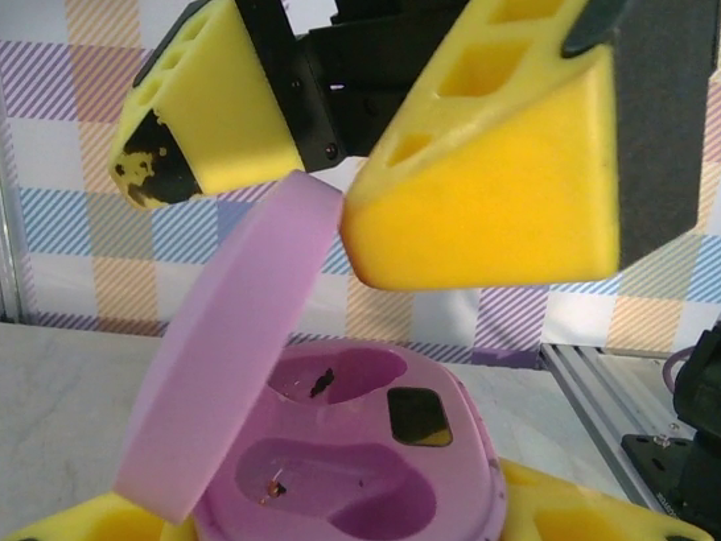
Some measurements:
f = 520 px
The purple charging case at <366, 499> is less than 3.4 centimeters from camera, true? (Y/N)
N
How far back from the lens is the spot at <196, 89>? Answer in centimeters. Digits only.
14.3
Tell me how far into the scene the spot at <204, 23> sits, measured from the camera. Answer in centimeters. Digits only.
15.2
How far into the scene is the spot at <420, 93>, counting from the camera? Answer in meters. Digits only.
0.074
